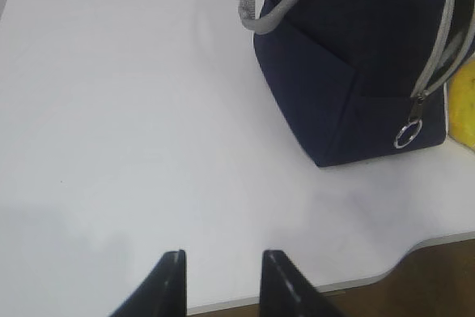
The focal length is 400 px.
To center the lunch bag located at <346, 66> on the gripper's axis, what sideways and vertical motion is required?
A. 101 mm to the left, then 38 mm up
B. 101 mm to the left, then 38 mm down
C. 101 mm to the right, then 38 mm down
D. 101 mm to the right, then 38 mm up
D.
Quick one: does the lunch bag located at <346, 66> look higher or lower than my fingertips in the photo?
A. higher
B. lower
A.
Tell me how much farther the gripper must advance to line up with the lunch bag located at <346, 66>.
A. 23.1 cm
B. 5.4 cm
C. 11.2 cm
A.
